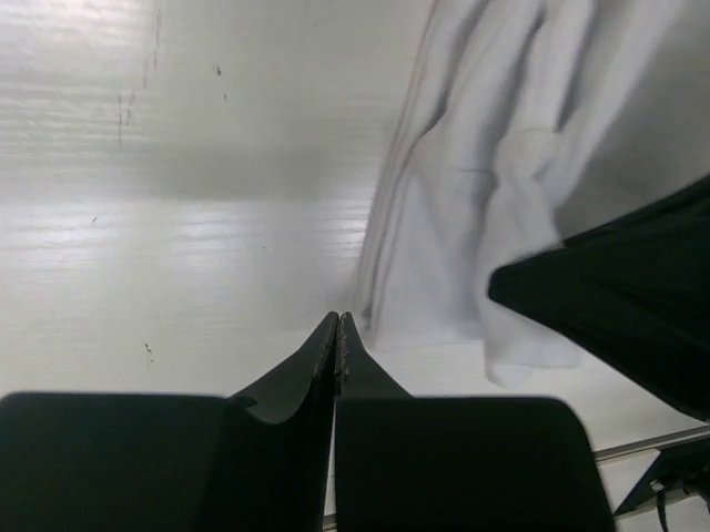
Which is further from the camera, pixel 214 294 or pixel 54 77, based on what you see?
pixel 214 294

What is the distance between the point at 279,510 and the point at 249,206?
0.466 ft

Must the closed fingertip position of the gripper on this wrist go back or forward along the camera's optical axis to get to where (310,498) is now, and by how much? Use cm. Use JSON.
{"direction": "back", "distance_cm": 8.2}

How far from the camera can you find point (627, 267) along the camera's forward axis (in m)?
0.14

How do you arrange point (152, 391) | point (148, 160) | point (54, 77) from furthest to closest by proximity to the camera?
point (152, 391)
point (148, 160)
point (54, 77)

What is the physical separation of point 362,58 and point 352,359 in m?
0.12

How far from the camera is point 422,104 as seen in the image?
177 millimetres

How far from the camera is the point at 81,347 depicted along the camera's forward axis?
0.19m

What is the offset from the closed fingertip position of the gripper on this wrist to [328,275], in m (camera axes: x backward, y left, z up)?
(-0.061, 0.007, 0.013)

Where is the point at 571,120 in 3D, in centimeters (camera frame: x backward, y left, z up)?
(-17.1, -8.5, 5.8)

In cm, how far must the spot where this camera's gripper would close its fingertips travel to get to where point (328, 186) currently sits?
6.5

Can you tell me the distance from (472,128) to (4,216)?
17.7 centimetres

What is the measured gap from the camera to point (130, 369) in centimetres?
20.3

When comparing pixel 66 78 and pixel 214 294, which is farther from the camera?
pixel 214 294

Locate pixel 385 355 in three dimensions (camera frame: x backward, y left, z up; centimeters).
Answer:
(-24.9, -1.7, -5.0)

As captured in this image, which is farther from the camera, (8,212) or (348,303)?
(348,303)

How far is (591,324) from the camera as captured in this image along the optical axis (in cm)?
15.1

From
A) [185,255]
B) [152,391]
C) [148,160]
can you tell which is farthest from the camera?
[152,391]

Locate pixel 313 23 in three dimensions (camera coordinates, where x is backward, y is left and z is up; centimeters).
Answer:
(-15.6, 1.5, 8.8)

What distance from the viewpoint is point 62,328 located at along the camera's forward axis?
183 millimetres

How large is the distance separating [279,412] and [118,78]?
15.0cm

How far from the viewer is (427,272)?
0.21 metres

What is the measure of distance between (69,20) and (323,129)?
0.09m

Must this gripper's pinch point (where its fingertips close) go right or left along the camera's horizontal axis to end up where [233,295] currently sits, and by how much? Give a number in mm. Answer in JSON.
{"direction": "left", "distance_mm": 50}

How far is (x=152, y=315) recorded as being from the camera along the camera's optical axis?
0.19m

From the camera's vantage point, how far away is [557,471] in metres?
0.03

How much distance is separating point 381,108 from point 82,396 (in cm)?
16.6
